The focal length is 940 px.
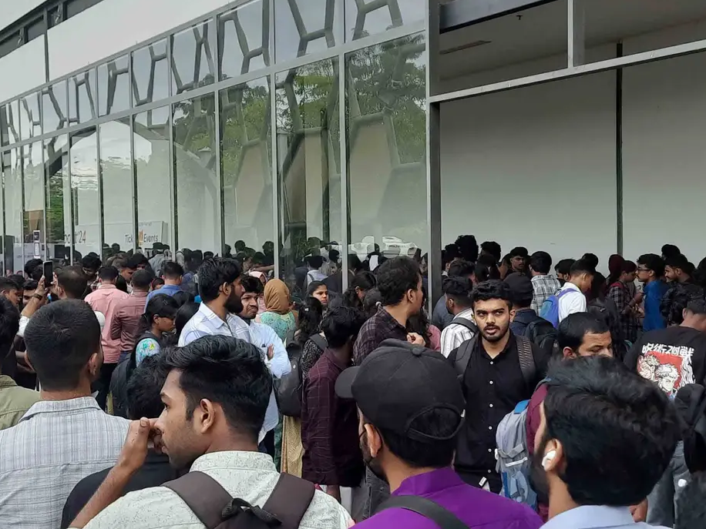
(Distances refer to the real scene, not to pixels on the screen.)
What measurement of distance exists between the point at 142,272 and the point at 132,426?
561cm

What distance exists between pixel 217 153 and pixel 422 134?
4.10 meters

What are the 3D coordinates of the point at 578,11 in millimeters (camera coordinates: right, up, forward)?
(1637, 1844, 6825)

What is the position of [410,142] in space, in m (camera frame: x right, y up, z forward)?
(0.52, 1.11, 8.54)

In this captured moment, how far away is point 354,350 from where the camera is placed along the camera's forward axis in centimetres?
507

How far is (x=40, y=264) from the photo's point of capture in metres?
13.0

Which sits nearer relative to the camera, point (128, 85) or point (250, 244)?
point (250, 244)

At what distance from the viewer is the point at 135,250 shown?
1402 cm

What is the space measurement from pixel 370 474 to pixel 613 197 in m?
9.92

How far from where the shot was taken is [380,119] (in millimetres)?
8903

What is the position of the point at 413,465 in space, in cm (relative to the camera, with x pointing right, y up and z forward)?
(13, -43, 202)

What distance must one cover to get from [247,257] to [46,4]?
811cm

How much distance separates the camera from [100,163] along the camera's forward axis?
49.0ft

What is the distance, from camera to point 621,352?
675 cm

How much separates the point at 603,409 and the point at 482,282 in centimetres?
337

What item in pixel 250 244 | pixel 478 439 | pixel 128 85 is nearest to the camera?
pixel 478 439

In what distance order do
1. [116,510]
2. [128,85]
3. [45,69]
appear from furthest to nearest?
[45,69]
[128,85]
[116,510]

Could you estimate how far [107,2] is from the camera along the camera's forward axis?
14.4 meters

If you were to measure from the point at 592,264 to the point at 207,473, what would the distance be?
7751 mm

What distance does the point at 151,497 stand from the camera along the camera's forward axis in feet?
6.95

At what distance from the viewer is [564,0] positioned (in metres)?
10.3

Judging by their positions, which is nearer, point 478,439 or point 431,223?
point 478,439

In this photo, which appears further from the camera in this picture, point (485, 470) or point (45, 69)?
point (45, 69)
